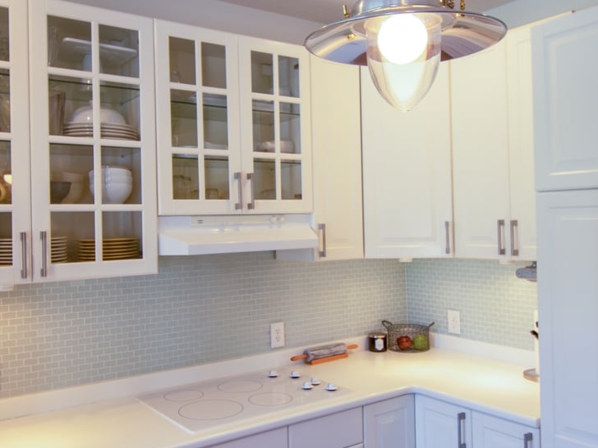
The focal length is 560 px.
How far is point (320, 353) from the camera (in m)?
2.791
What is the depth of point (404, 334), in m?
3.010
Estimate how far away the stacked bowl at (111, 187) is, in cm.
200.2
